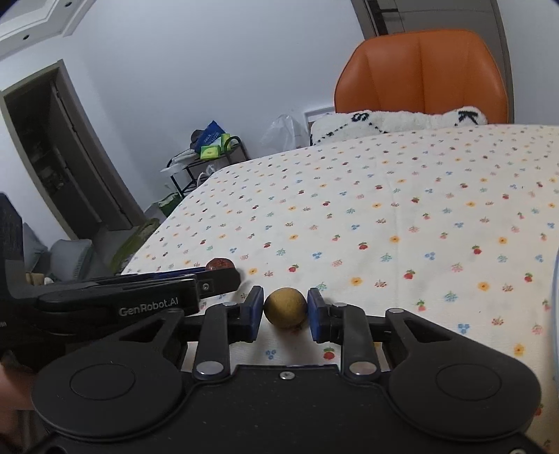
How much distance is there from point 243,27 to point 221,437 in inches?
69.87

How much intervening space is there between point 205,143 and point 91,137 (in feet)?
4.36

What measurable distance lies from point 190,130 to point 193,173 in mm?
353

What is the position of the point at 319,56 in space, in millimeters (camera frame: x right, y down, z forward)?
(187, -1014, 1264)

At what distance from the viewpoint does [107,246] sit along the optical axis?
2.45 m

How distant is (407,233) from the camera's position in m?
0.19

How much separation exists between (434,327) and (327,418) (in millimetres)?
53

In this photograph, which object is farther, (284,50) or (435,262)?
(284,50)

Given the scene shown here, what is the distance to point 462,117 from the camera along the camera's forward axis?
41.7 centimetres

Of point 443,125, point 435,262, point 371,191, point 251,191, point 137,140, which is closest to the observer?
point 435,262

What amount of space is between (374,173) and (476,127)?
0.20m

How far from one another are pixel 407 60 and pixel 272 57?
1.10m

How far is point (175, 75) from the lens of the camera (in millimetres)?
1543

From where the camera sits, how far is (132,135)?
2.00m

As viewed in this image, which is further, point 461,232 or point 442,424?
point 461,232

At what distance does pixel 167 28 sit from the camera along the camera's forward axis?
4.209 feet

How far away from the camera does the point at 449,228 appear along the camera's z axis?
0.567 ft

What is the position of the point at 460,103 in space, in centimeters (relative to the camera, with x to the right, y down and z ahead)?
(40.5, -29.9, 45.8)

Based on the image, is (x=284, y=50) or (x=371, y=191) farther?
(x=284, y=50)

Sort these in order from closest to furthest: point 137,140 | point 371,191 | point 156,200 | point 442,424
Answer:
point 442,424, point 371,191, point 137,140, point 156,200

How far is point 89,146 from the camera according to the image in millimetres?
1919

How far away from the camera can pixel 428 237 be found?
0.576ft

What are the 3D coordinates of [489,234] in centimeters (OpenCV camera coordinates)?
(15.1, 0.2, 15.2)
